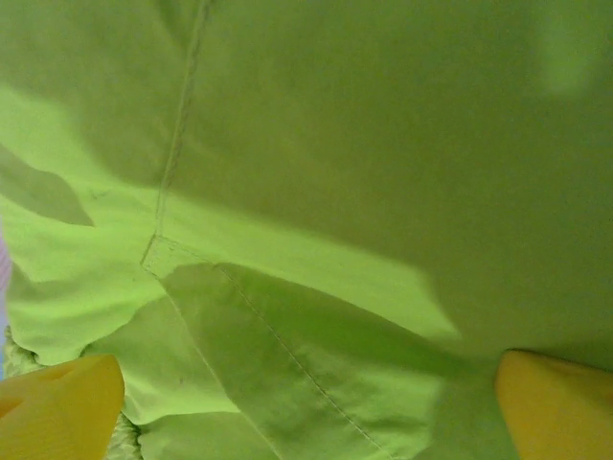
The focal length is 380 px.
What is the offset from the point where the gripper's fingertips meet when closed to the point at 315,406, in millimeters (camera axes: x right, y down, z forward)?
(2, 12, 7)

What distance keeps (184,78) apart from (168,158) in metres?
0.022

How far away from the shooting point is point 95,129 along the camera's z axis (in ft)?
0.362

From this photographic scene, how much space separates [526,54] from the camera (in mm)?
67

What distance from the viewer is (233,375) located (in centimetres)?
10.9

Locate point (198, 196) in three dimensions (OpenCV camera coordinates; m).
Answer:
(-0.028, -0.009, 0.104)

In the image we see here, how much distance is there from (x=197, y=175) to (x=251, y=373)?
0.057m

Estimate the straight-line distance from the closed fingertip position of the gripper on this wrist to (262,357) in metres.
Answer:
0.019

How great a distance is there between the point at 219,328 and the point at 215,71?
0.233ft

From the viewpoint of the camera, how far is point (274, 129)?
92mm

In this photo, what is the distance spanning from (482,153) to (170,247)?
0.090 m

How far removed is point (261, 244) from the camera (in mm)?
103

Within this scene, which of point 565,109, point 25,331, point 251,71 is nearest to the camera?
point 565,109

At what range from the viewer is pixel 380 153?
8.2 cm

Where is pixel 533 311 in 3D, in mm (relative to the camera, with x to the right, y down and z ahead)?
(49, 17, 78)

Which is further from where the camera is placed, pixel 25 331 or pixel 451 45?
pixel 25 331

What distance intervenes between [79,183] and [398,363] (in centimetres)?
10.8

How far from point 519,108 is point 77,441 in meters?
0.110

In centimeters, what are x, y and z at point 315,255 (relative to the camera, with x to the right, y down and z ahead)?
(0.3, 0.6, 9.6)

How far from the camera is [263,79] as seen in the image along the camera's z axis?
89 millimetres

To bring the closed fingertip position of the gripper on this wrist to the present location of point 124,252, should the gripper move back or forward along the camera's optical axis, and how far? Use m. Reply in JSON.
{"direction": "forward", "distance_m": 0.028}

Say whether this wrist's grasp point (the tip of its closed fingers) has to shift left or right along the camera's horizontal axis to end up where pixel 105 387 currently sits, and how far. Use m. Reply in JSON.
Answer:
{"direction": "left", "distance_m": 0.048}

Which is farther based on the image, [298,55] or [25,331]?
[25,331]

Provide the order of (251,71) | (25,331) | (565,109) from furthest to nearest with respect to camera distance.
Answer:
(25,331), (251,71), (565,109)

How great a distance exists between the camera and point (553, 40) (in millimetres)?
65

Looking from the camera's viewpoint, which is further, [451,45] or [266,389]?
[266,389]

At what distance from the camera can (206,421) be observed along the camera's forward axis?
5.45 inches
